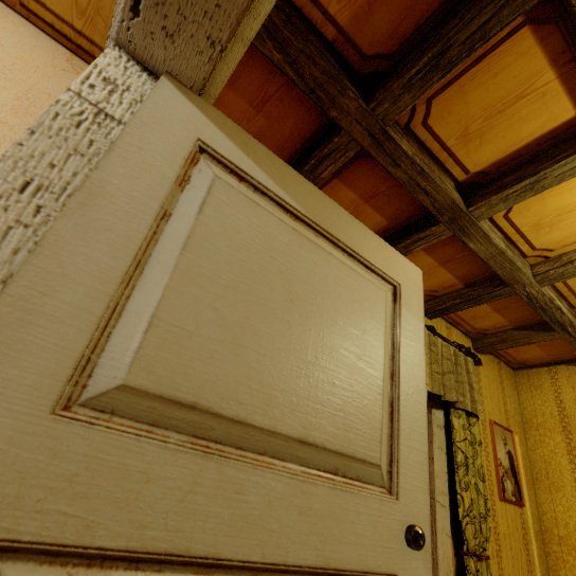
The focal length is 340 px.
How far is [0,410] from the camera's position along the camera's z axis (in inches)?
19.1

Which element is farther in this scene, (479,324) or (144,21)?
(479,324)

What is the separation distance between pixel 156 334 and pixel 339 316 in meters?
0.52

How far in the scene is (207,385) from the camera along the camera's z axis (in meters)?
0.67

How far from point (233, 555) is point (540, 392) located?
13.1 feet

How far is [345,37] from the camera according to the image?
1.44 meters

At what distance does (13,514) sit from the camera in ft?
1.50

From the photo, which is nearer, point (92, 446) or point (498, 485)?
point (92, 446)

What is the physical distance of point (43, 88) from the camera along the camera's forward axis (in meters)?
1.58

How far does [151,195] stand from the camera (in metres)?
0.74

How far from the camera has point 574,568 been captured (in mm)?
2692

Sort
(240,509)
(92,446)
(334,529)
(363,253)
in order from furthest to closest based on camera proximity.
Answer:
1. (363,253)
2. (334,529)
3. (240,509)
4. (92,446)

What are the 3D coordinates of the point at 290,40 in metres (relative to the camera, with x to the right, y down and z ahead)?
(0.01, -1.00, 1.39)

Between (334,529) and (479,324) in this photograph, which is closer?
(334,529)

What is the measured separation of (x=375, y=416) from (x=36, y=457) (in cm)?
76

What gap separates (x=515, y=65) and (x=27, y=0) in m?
2.16

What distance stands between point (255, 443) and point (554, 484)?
147 inches

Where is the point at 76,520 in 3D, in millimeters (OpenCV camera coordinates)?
(-304, 335, 492)

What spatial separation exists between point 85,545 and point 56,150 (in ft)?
2.27

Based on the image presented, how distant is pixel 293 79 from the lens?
151 centimetres

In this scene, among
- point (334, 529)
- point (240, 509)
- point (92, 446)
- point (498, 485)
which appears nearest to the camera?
point (92, 446)

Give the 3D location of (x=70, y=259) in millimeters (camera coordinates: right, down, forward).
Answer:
(-380, -49, 604)

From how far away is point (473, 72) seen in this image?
146 centimetres
